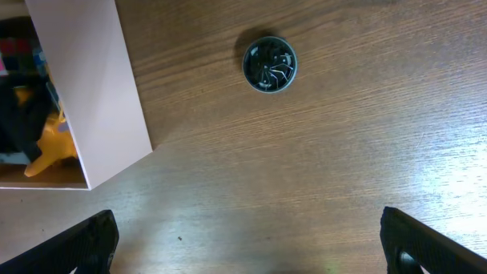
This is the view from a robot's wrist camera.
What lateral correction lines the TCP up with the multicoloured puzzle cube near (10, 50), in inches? left 10.8
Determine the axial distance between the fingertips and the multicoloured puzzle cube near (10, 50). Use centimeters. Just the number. 23.9
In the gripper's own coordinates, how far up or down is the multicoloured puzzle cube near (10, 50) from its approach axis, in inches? up 1.1
